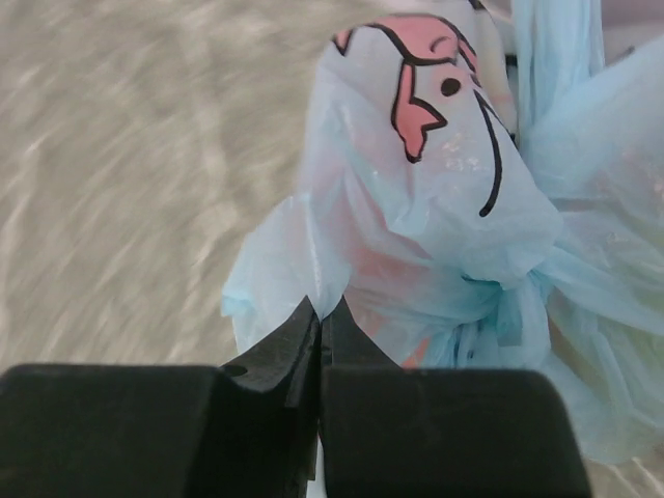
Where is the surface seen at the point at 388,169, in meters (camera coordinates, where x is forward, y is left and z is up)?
(0.162, -0.019, 0.031)

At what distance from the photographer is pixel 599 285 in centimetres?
18.4

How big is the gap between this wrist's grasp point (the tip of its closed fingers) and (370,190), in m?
0.04

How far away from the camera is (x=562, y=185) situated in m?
0.20

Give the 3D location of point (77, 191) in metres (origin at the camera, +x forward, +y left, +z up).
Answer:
(0.322, 0.210, 0.045)

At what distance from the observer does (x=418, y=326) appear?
17.3 centimetres

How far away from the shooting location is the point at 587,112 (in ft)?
0.63

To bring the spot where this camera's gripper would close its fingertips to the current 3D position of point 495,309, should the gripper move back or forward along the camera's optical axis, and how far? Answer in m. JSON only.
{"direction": "forward", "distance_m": 0.042}

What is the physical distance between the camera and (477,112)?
16.9cm

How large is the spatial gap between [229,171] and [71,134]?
15.2 cm

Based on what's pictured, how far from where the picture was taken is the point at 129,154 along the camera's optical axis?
12.36 inches

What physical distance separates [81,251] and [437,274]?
281 millimetres

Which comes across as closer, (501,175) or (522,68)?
(501,175)

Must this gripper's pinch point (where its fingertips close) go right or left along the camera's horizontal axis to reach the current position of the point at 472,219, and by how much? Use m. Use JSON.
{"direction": "right", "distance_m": 0.057}

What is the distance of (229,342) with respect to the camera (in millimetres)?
275

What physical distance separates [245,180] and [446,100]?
0.16m

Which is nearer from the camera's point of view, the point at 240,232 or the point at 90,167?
the point at 240,232

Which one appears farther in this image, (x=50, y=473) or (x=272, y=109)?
(x=272, y=109)

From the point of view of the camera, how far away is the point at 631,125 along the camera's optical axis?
0.579 ft

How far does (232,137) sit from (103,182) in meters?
0.11

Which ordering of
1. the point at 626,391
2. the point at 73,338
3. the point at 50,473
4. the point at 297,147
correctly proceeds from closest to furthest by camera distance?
the point at 50,473 < the point at 626,391 < the point at 297,147 < the point at 73,338

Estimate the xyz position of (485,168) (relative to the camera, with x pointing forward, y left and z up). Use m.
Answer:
(0.163, -0.058, 0.031)

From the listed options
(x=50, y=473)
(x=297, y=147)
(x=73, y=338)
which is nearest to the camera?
(x=50, y=473)

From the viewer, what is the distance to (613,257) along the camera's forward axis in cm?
18.4

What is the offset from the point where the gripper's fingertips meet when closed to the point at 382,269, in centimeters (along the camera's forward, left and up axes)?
(1.3, -2.2, 1.0)

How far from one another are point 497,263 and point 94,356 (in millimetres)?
290

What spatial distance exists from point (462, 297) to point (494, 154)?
0.204ft
